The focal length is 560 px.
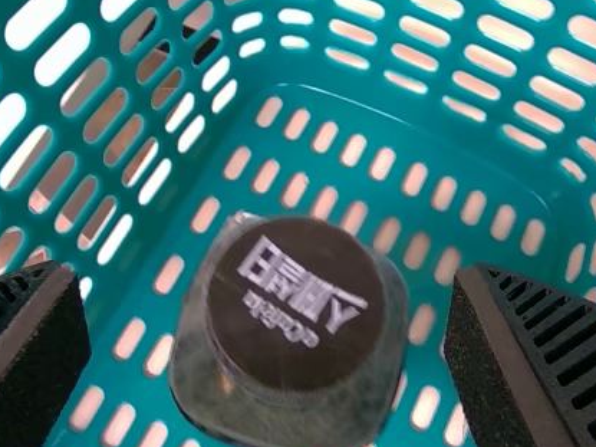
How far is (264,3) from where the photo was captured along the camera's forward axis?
10.82 inches

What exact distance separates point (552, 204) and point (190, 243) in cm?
19.7

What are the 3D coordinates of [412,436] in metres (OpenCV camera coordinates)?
(0.055, 0.102, 0.267)

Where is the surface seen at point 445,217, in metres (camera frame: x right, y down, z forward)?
(0.081, -0.003, 0.305)

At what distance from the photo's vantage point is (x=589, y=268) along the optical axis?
258mm

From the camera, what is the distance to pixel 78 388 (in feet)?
0.89

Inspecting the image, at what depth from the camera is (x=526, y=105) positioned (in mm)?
273

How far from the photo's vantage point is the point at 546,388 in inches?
3.18

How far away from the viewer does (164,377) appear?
27.3cm

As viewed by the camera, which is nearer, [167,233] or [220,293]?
[220,293]

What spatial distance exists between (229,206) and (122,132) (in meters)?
0.08

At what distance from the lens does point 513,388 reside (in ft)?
0.27

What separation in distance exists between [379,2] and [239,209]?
4.93 inches

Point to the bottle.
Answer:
[219, 403]

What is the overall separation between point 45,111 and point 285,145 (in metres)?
0.15

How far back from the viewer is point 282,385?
11.2 cm

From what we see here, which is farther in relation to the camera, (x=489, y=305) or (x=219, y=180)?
(x=219, y=180)

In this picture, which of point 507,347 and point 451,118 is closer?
point 507,347
